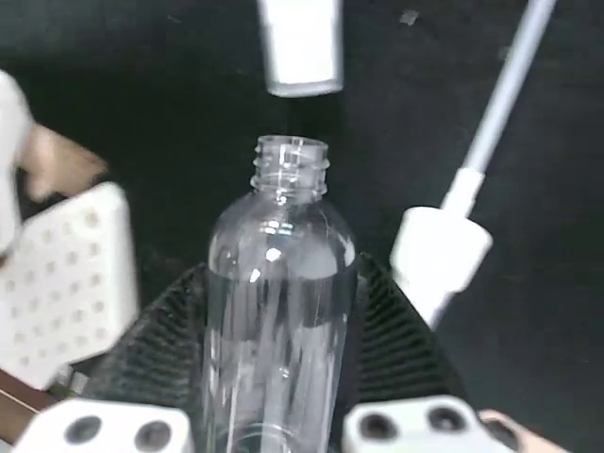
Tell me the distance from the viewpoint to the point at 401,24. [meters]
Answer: Around 0.119 meters.
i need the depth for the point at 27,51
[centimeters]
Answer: Around 13.4 centimeters.
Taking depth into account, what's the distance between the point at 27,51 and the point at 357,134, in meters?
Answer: roughly 0.106 meters
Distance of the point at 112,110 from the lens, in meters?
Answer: I'd estimate 0.138 meters.
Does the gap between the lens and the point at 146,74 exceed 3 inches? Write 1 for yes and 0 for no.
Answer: 1
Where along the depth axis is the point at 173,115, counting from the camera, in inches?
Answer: Roughly 5.3 inches from the viewpoint.
